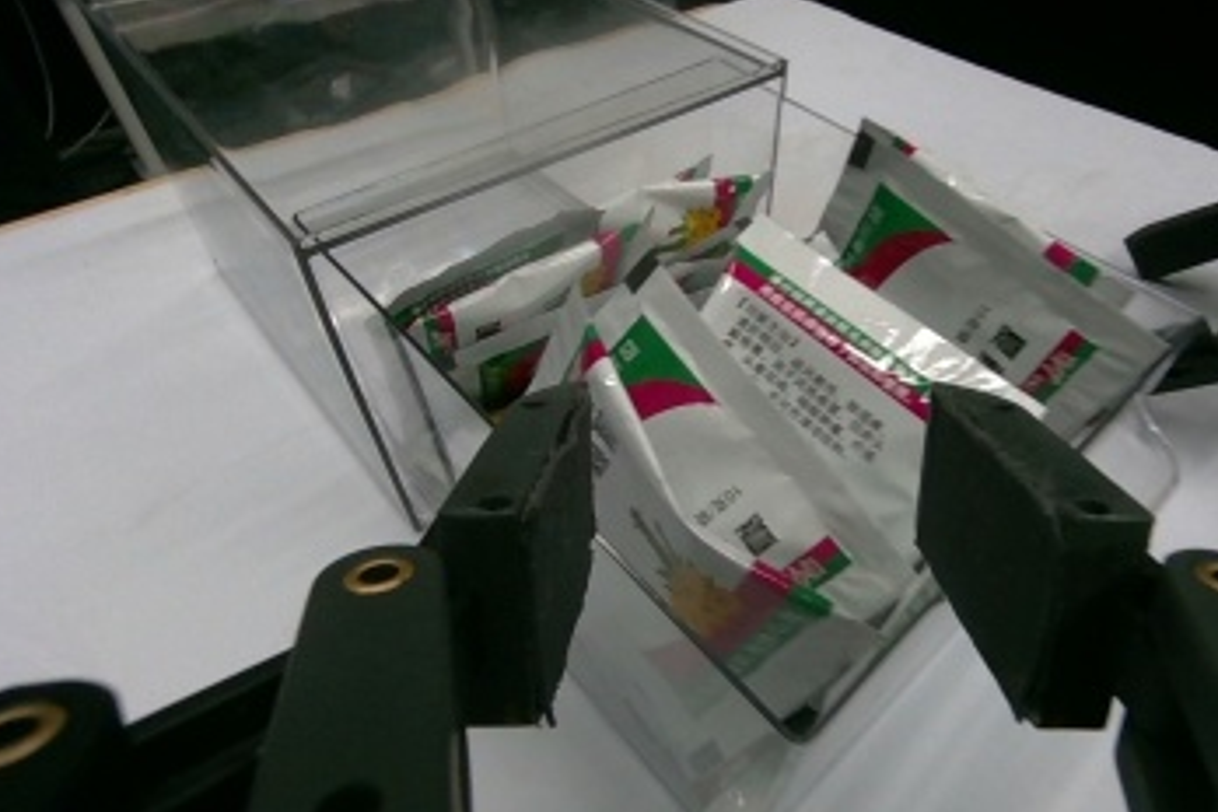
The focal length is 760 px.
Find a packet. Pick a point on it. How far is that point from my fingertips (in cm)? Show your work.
Where the fingertips would meet: pixel (751, 450), depth ≈ 11.4 cm
Packet: pixel (936, 250), depth ≈ 18.4 cm
Forward = object depth − fingertip depth = 18.4 − 11.4 = 7.0 cm
Right of the fingertips ≈ 5.1 cm
Down from the fingertips ≈ -4.4 cm
Total distance = √(forward² + right² + down²) = √(7.0² + 5.1² + (-4.4)²) = 9.7 cm
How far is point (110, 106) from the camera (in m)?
1.49
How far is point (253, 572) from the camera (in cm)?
23.2
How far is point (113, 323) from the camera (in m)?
0.31
